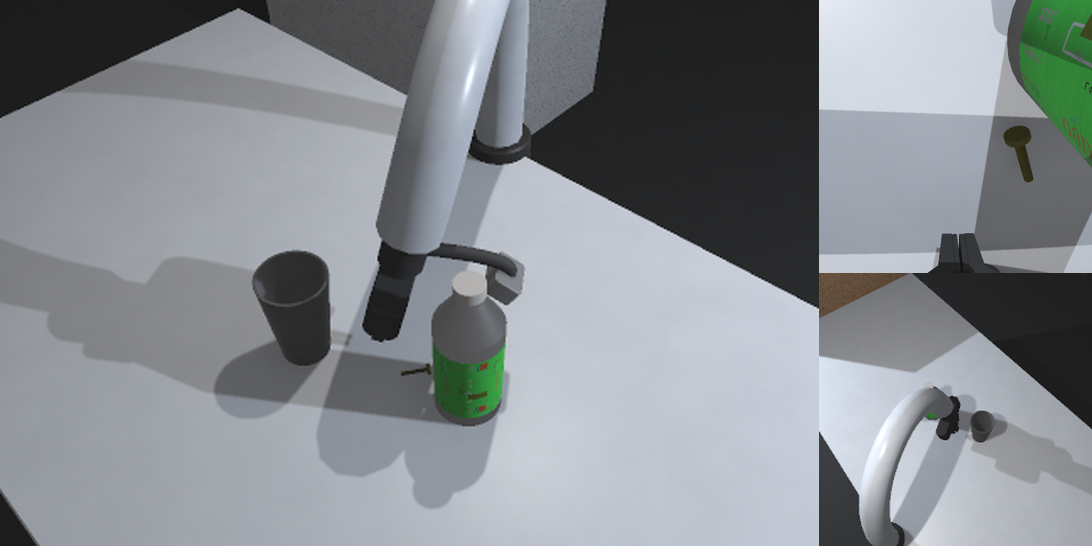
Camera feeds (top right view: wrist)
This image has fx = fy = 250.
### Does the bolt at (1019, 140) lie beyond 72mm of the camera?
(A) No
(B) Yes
(B) Yes

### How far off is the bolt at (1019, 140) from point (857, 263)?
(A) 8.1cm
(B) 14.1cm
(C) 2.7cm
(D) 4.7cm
(B) 14.1cm

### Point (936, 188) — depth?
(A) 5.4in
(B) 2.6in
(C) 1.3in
(A) 5.4in

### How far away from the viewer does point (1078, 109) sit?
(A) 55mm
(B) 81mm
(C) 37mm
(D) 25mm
(A) 55mm

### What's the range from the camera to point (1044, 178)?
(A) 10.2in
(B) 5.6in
(B) 5.6in

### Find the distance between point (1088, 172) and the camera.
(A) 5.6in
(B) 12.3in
(A) 5.6in

